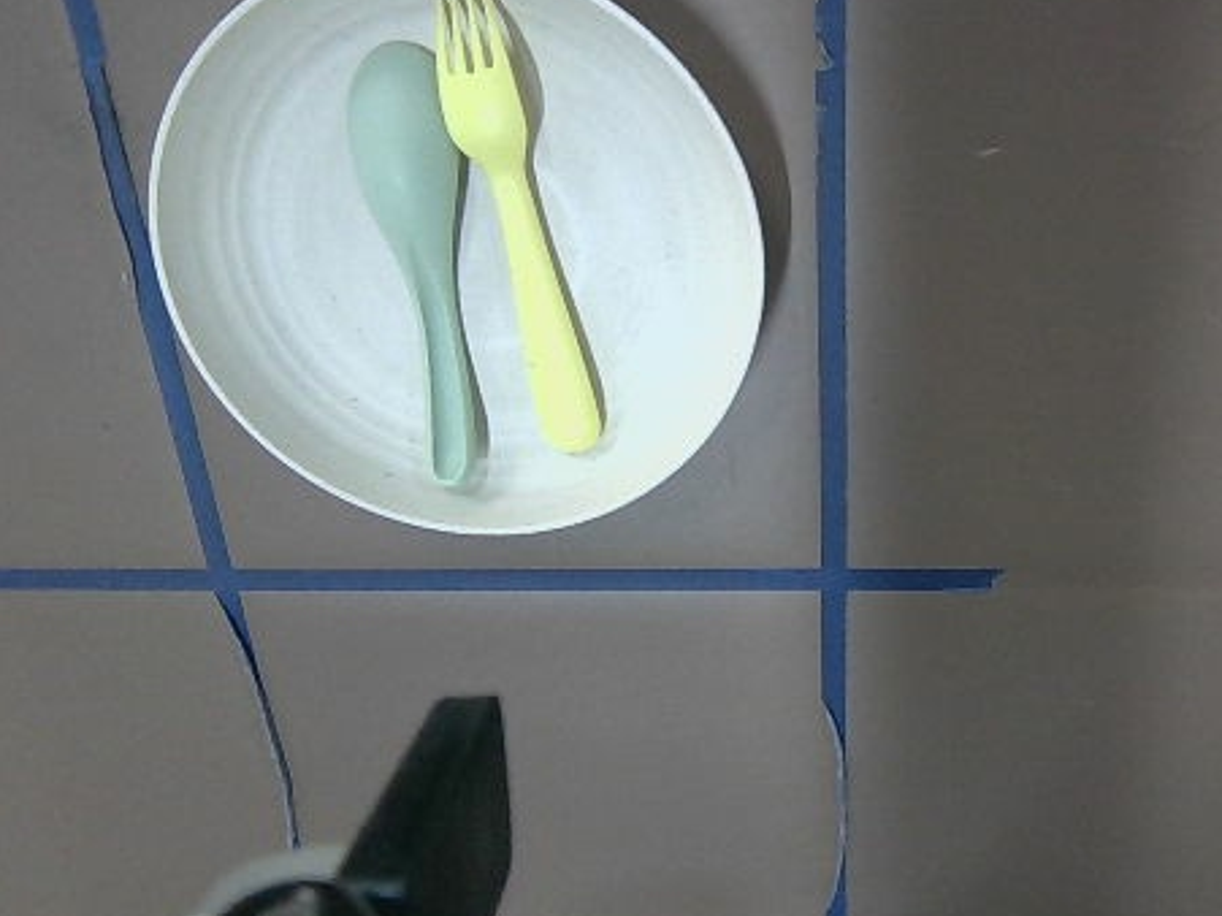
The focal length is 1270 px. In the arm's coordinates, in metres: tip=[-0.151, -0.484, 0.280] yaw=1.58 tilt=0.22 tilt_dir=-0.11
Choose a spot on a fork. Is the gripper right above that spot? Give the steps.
Fork: at (478, 47)
Spot straight below the gripper: (865, 174)
Error right in the picture ~ -0.119 m
Error up in the picture ~ 0.044 m
Picture right, in the arm's axes = (cos(yaw), sin(yaw)) = (cos(1.58), sin(1.58)) = (-0.009, 1.000)
Picture up, in the arm's axes = (-sin(yaw), cos(yaw)) = (-1.000, -0.009)
Move = error right * picture right + error up * picture up = -0.119 * (-0.009, 1.000) + 0.044 * (-1.000, -0.009) = (-0.043, -0.119) m
Target = tip + move = (-0.151, -0.484) + (-0.043, -0.119) = (-0.194, -0.603) m
Length of the move = sqrt((-0.043)**2 + (-0.119)**2) = 0.127 m
Lined up (within 0.02 m)? 0.127 >= 0.02, so no
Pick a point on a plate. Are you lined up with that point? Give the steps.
Plate: at (291, 313)
Spot straight below the gripper: (865, 174)
Error right in the picture ~ -0.198 m
Error up in the picture ~ -0.045 m
Picture right, in the arm's axes = (cos(yaw), sin(yaw)) = (cos(1.58), sin(1.58)) = (-0.009, 1.000)
Picture up, in the arm's axes = (-sin(yaw), cos(yaw)) = (-1.000, -0.009)
Move = error right * picture right + error up * picture up = -0.198 * (-0.009, 1.000) + (-0.045) * (-1.000, -0.009) = (0.047, -0.198) m
Target = tip + move = (-0.151, -0.484) + (0.047, -0.198) = (-0.104, -0.682) m
Length of the move = sqrt(0.047**2 + (-0.198)**2) = 0.204 m
Lined up (within 0.02 m)? 0.204 >= 0.02, so no
